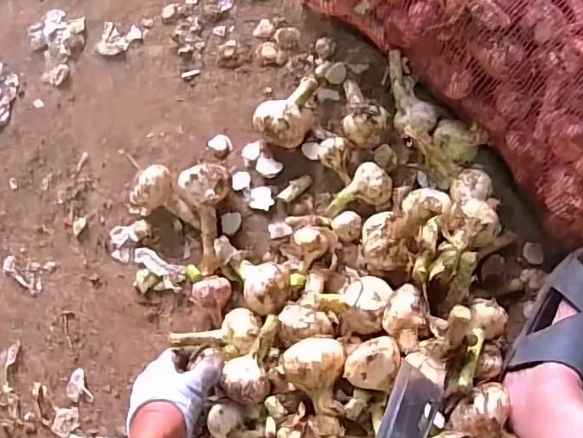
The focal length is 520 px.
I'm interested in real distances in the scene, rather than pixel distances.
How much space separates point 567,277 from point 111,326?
0.570 meters

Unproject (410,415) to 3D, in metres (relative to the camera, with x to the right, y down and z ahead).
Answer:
(0.083, 0.133, 0.336)

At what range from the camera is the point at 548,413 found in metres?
0.446

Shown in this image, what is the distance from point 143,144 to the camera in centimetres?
71.7

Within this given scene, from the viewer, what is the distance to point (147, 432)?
1.471 ft

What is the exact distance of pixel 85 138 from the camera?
0.729 meters

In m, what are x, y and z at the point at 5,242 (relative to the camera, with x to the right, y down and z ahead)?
(-0.432, 0.015, 0.710)

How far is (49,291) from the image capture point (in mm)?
674

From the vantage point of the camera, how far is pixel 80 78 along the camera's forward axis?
766 millimetres

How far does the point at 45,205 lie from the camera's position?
2.339ft

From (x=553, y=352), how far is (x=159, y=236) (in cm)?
50.1

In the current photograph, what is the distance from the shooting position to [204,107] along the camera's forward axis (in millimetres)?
720

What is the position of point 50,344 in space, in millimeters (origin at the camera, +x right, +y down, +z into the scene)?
(-337, 160, 654)

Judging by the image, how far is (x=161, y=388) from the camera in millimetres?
510
